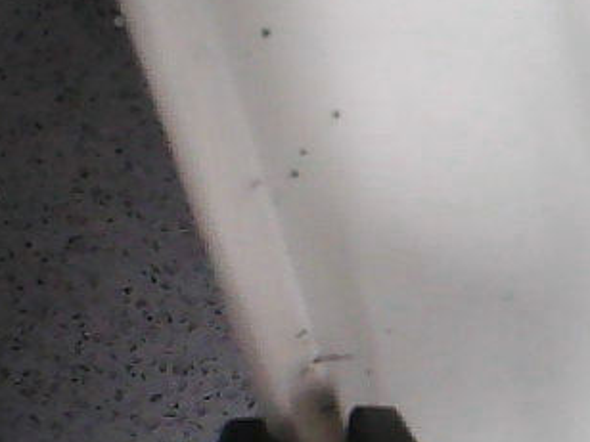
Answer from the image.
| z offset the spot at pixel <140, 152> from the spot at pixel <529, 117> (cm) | 11.3 |
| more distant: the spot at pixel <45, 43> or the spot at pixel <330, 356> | spot at pixel <45, 43> |
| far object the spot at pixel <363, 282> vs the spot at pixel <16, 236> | spot at pixel <16, 236> |
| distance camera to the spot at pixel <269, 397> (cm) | 13.8 |
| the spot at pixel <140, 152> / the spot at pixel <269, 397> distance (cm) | 12.3 |
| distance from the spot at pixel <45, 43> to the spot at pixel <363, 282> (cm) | 14.7 |
